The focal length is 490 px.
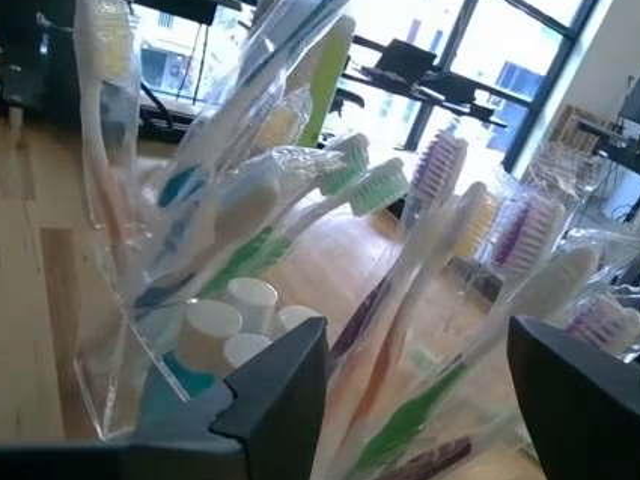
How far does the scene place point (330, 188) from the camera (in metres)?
0.21

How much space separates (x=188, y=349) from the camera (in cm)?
19.0

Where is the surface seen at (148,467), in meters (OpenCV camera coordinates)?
(-0.013, 0.018, 0.039)

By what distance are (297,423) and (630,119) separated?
4110mm

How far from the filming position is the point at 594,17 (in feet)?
14.69

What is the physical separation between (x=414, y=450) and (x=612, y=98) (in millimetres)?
5754

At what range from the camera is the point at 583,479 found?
71mm

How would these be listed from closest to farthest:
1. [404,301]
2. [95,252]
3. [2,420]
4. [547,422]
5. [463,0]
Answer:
1. [547,422]
2. [404,301]
3. [2,420]
4. [95,252]
5. [463,0]

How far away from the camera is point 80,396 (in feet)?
0.86

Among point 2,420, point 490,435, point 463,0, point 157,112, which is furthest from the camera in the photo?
point 463,0

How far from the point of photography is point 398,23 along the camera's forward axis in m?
3.90

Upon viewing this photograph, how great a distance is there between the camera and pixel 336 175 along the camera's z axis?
20.5 centimetres

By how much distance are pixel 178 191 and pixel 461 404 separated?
0.14 m

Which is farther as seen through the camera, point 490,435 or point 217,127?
point 217,127

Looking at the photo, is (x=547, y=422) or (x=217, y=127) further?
(x=217, y=127)

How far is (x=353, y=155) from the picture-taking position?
0.661 ft

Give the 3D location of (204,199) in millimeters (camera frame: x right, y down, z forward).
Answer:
(-44, -16, 196)

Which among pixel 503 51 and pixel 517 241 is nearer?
pixel 517 241

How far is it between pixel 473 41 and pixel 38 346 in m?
4.72

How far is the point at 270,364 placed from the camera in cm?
8.1

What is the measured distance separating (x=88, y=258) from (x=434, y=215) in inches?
10.93

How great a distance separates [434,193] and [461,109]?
298.0 centimetres

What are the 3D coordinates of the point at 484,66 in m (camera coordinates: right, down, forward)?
(1.557, -1.643, 4.485)
